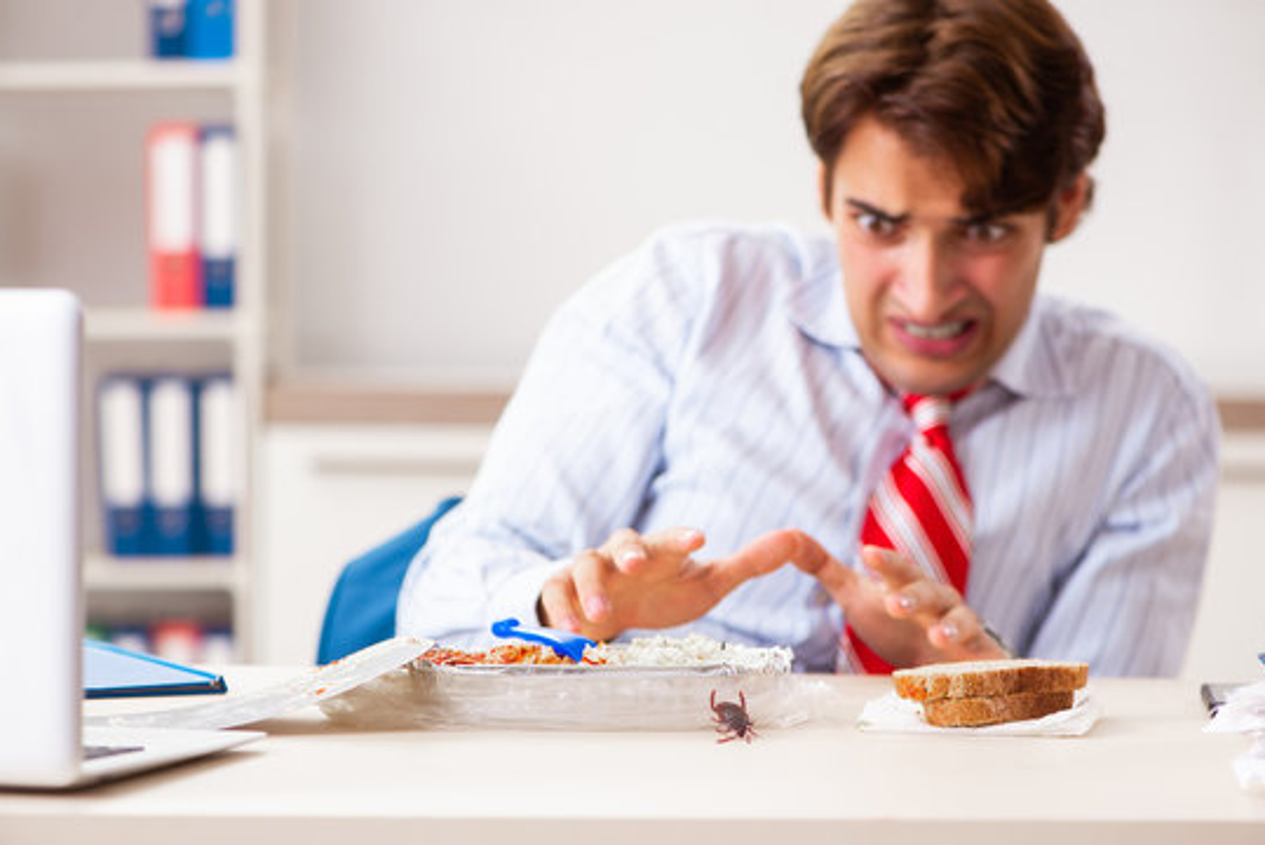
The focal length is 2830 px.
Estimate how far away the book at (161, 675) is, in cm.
256.0
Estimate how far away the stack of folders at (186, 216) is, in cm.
486.0
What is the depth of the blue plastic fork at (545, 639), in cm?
241.3
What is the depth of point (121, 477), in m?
4.850
